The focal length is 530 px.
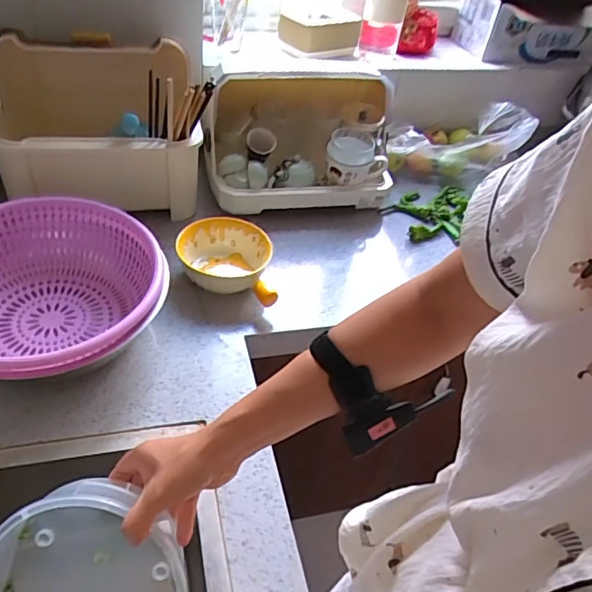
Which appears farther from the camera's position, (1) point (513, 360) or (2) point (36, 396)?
(2) point (36, 396)

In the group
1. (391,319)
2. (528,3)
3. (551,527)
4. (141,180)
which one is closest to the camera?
(551,527)

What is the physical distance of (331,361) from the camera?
466 millimetres

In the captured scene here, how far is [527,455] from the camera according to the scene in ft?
0.91

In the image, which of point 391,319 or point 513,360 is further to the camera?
point 391,319

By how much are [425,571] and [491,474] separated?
12.2 centimetres

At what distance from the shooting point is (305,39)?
110.6 cm

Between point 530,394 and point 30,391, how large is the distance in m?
0.58

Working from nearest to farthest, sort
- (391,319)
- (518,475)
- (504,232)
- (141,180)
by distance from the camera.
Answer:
(518,475) → (504,232) → (391,319) → (141,180)

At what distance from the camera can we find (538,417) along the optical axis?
10.75 inches

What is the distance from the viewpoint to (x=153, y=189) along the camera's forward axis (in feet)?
2.95

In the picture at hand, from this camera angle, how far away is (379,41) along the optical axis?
1.19 meters

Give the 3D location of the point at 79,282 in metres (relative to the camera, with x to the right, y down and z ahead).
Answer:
(-0.330, -0.022, 0.781)

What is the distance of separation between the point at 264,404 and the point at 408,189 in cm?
75.3

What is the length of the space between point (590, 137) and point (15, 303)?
0.73 m

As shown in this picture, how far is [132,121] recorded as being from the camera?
83.2cm

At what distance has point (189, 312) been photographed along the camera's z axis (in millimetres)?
775

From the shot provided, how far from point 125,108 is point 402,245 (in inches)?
23.58

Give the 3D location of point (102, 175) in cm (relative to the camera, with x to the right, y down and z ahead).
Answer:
(-31.8, -19.9, 84.4)

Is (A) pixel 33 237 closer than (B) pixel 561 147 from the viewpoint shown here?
No

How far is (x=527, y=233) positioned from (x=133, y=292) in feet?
1.89

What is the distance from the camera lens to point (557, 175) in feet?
1.01

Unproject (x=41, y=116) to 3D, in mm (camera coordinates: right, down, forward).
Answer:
(-488, -344, 977)
